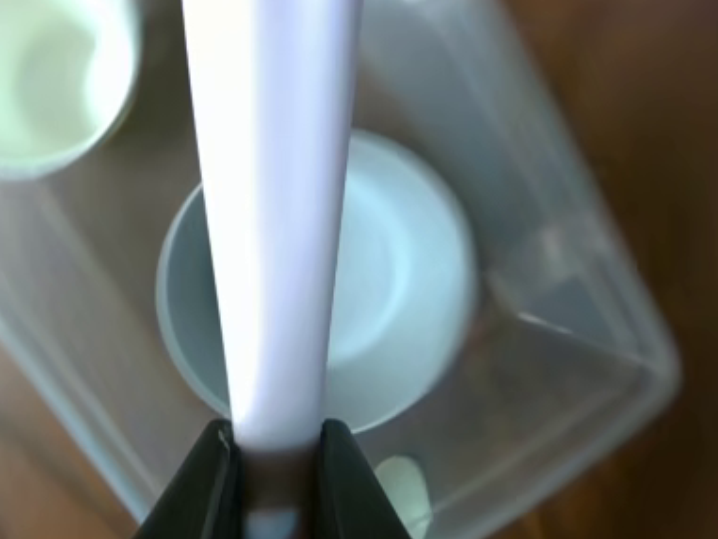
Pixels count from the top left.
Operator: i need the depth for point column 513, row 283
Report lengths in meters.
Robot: 0.322 meters.
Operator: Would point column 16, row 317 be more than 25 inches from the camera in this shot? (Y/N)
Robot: N.
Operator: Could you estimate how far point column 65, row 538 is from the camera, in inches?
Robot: 11.5 inches.
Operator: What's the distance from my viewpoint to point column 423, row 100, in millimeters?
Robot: 299 millimeters.
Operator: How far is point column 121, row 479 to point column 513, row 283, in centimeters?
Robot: 22.0 centimeters.
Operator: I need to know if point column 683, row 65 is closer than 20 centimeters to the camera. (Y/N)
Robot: N.
